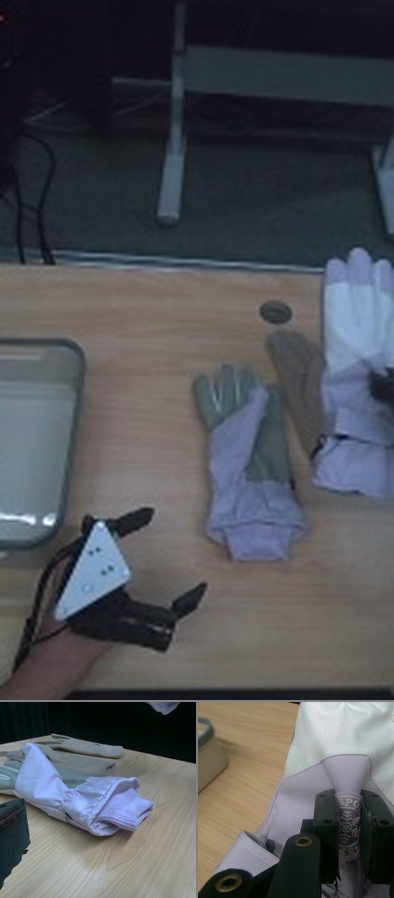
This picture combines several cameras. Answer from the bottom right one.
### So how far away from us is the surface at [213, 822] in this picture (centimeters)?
Around 37.7 cm.

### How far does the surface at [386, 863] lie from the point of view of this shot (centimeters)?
Roughly 7.3 cm.

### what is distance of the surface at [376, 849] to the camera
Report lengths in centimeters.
The camera is 7.2 cm from the surface at [376, 849].

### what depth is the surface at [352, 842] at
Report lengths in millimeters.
Somewhere near 91 mm.

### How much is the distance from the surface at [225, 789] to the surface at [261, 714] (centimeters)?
Best guess: 24.3 cm.

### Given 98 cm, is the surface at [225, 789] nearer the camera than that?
yep

